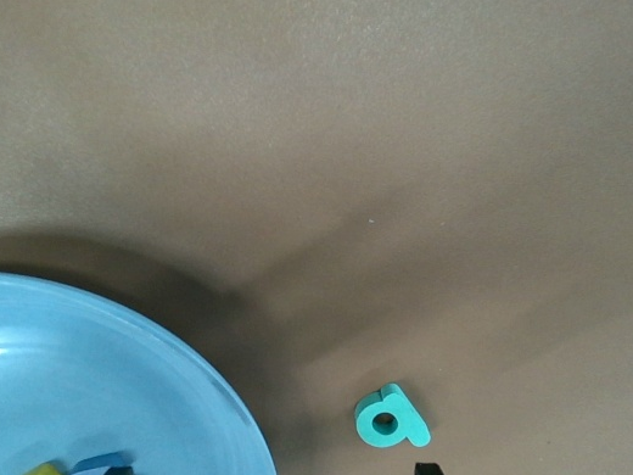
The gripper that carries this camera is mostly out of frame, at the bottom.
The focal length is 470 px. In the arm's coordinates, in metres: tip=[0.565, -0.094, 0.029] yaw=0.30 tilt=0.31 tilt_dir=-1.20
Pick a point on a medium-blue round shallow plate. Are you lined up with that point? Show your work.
Medium-blue round shallow plate: at (37, 372)
Where the gripper would land: (279, 408)
Gap right in the picture ≈ -0.094 m
Gap up in the picture ≈ 0.025 m
Picture right, in the arm's axes = (cos(yaw), sin(yaw)) = (cos(0.30), sin(0.30)) = (0.955, 0.296)
Picture up, in the arm's axes = (-sin(yaw), cos(yaw)) = (-0.296, 0.955)
Move = gap right × picture right + gap up × picture up = -0.094 × (0.955, 0.296) + 0.025 × (-0.296, 0.955) = (-0.097, -0.004) m
New position = tip + move = (0.565, -0.094) + (-0.097, -0.004) = (0.468, -0.098) m
Distance to move = √((-0.097)² + (-0.004)²) = 0.097 m
Lined up (within 0.02 m)? 0.097 ≥ 0.02, so no
